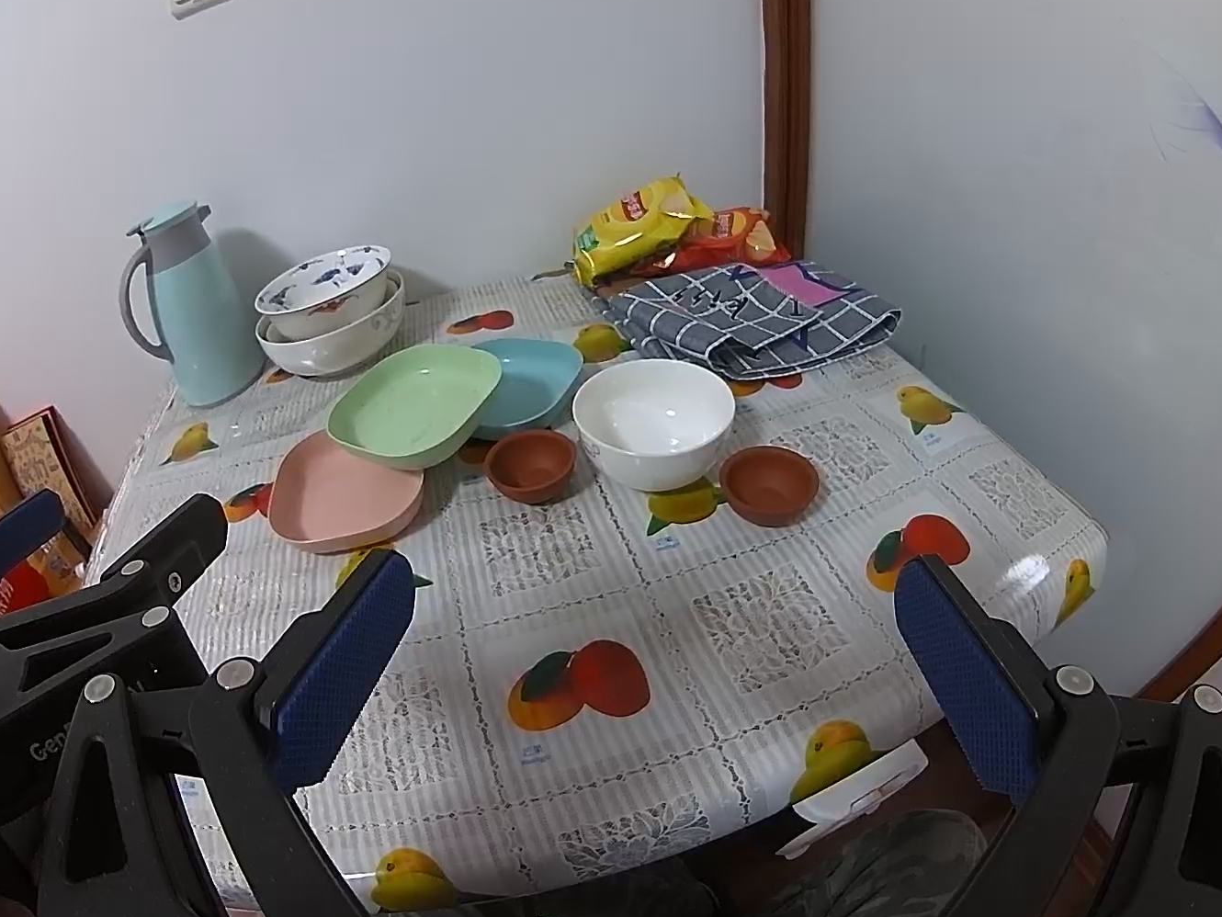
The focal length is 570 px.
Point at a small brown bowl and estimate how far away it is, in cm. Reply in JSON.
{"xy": [769, 486], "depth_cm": 42.3}
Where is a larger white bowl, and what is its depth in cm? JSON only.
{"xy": [651, 419], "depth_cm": 47.6}
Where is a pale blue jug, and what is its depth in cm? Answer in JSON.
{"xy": [202, 320], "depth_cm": 50.4}
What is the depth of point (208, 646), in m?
0.29
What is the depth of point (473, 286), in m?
0.77
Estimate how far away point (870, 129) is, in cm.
66.9
